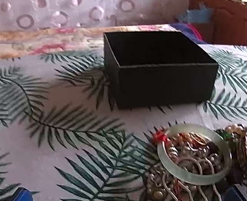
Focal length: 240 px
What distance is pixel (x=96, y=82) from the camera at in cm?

33.5

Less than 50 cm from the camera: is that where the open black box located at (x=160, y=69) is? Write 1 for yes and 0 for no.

1

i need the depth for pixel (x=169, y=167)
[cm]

18.4

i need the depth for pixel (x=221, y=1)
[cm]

173.3

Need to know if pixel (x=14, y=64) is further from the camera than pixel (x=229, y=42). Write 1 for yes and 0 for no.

0

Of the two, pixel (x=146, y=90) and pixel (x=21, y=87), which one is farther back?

pixel (x=21, y=87)

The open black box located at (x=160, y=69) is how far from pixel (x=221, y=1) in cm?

184.9

